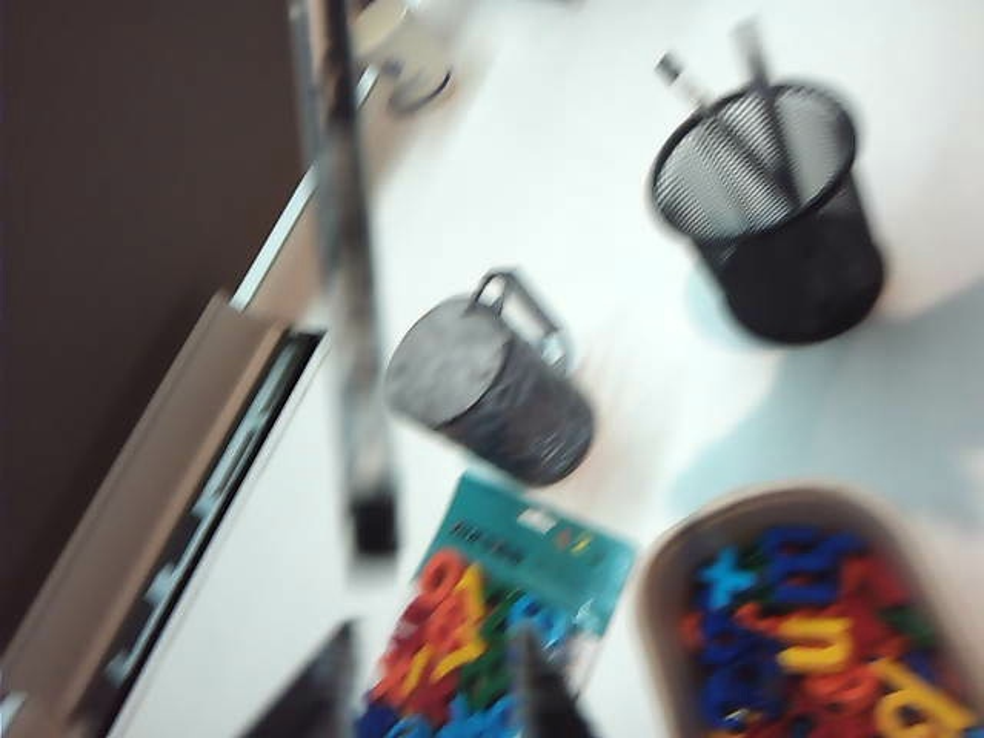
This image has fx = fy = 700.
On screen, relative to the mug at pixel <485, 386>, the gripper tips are lower.
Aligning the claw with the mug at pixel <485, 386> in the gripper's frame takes 0.2 cm left and 8.7 cm down.
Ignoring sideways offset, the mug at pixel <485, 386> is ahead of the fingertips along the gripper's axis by 22.1 cm.
